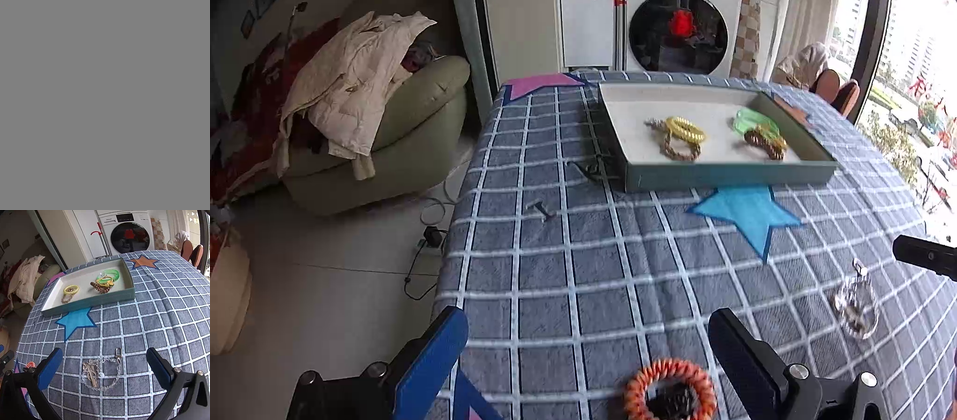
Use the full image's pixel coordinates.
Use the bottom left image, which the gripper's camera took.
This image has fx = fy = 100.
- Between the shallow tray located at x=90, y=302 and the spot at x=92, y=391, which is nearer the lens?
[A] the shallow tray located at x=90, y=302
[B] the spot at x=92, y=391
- B
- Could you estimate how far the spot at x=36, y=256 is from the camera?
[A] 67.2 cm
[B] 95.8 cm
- B
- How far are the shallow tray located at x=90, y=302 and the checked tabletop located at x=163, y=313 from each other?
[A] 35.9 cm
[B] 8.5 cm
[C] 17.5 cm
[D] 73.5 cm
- C
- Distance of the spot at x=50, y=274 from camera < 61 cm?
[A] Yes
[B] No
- B
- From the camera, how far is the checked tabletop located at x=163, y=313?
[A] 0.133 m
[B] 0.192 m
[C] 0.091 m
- B
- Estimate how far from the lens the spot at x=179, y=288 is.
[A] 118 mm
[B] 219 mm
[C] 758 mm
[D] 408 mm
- B
